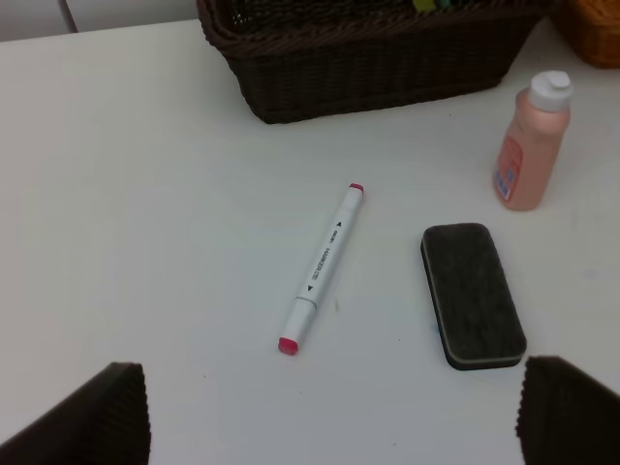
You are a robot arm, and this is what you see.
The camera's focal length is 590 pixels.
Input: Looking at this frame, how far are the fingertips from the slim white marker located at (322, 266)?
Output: 326 mm
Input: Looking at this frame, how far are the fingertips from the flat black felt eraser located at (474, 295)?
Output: 318 mm
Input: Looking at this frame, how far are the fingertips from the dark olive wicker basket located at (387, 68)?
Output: 433 mm
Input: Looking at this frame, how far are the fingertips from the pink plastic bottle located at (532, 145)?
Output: 355 mm
